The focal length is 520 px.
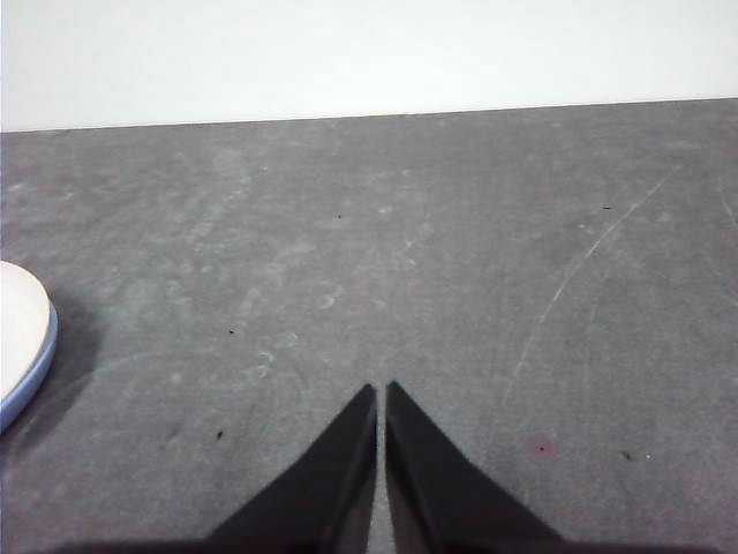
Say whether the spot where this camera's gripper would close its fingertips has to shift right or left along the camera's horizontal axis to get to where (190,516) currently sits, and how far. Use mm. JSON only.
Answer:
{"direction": "left", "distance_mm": 83}

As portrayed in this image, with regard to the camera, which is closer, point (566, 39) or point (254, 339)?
point (254, 339)

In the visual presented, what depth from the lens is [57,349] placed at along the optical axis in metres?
0.333

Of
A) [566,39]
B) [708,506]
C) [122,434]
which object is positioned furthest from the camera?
[566,39]

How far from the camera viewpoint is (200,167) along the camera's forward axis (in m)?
0.581

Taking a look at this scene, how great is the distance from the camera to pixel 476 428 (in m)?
0.261

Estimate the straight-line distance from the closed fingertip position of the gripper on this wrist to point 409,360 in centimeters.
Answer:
18.3

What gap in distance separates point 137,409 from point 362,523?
0.227 meters

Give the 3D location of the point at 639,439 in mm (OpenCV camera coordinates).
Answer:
(125, 79, 250)

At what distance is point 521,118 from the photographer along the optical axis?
25.57 inches

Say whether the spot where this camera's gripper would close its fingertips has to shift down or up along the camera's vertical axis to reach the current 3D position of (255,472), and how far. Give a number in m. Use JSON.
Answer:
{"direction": "down", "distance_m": 0.063}

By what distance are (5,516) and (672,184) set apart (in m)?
0.533

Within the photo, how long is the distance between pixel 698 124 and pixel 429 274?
0.428 m

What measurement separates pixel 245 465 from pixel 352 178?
0.343m

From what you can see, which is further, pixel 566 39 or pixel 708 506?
pixel 566 39

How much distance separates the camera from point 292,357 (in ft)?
1.025

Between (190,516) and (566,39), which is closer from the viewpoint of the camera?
(190,516)

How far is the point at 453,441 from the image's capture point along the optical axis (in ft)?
0.837

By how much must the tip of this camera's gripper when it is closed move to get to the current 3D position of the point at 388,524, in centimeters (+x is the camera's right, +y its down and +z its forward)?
(0.3, 7.6, 9.7)

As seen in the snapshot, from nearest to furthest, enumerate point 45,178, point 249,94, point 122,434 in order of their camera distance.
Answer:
point 122,434 < point 45,178 < point 249,94

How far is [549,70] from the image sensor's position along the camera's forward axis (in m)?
0.651

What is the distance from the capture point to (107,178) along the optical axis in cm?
57.1

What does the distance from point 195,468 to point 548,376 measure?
189mm

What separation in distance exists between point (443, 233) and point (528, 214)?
0.259 ft

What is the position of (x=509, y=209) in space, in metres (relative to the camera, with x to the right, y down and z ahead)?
(0.114, -0.057, 0.453)

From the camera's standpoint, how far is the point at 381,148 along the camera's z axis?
596 millimetres

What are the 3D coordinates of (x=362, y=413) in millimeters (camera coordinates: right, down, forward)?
(-3, 28, 104)
